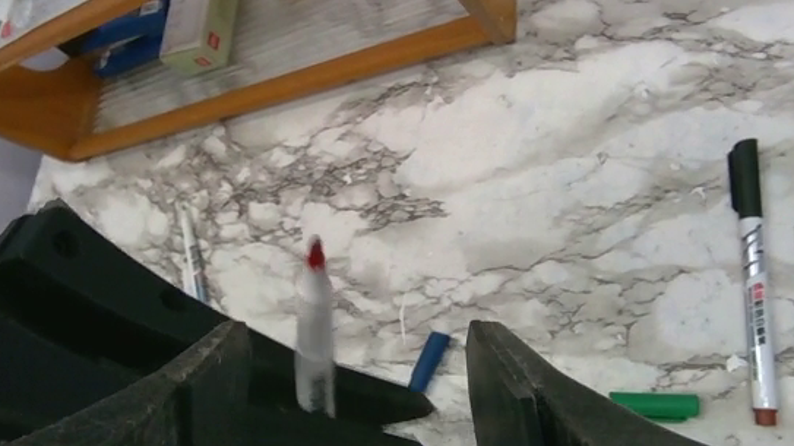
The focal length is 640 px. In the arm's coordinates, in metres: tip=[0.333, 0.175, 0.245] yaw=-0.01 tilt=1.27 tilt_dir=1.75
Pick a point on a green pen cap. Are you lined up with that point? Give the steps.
Green pen cap: pixel (661, 405)
Going straight down, the gripper lands at: (606, 412)
Offset right in the picture ~ 0.029 m
Offset up in the picture ~ 0.000 m
Picture right, in the arm's axes = (cos(yaw), sin(yaw)) = (cos(-0.01), sin(-0.01)) = (1.000, -0.010)
Picture up, in the arm's axes = (-sin(yaw), cos(yaw)) = (0.010, 1.000)
Move = offset right * picture right + offset up * picture up = 0.029 * (1.000, -0.010) + 0.000 * (0.010, 1.000) = (0.029, 0.000) m
New position = tip + move = (0.333, 0.175) + (0.029, 0.000) = (0.362, 0.175) m
Distance to move = sqrt(0.029**2 + 0.000**2) = 0.029 m
Lined up (within 0.02 m)? 0.029 >= 0.02, so no
